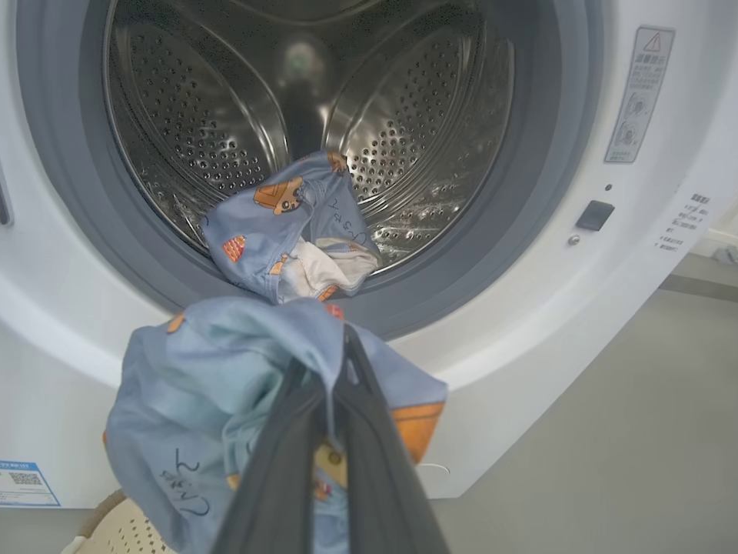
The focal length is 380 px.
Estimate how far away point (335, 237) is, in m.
0.405
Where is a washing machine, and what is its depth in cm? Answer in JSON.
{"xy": [553, 128], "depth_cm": 23.7}
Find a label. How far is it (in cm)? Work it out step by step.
Location: (652, 43)
Opposite edges: (623, 163), (657, 28)
Span in the image = √((657 − 623)² + (163 − 28)²) = 139 px
Physical span ≈ 8.3 cm
Depth = focal length × physical span / span in the image = 380 × 8.3 / 139 = 22.7 cm
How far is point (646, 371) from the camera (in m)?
0.916
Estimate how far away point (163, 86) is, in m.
0.408
